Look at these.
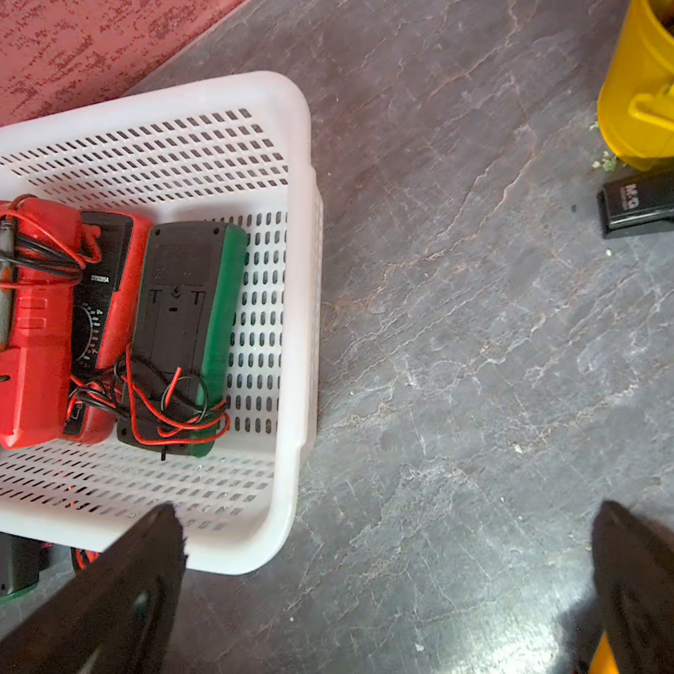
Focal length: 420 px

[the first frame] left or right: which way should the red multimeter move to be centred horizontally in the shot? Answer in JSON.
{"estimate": "right"}
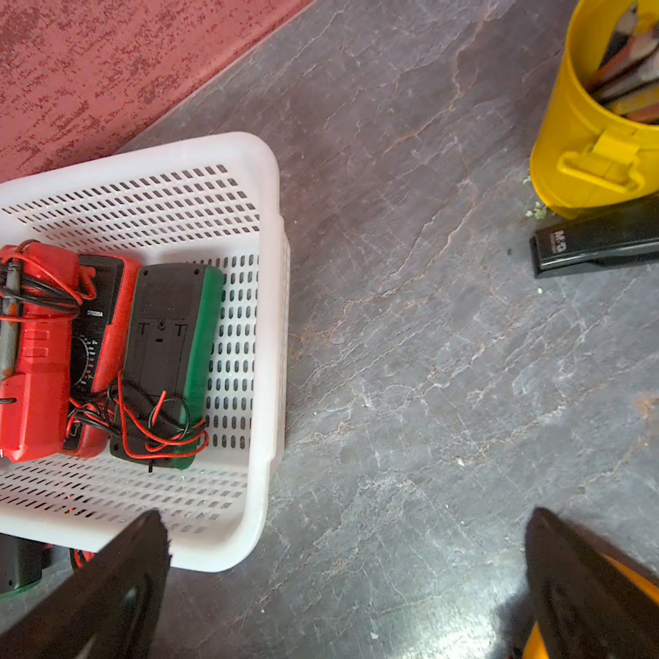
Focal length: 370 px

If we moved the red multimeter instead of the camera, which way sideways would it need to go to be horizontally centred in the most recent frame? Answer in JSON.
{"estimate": "right"}
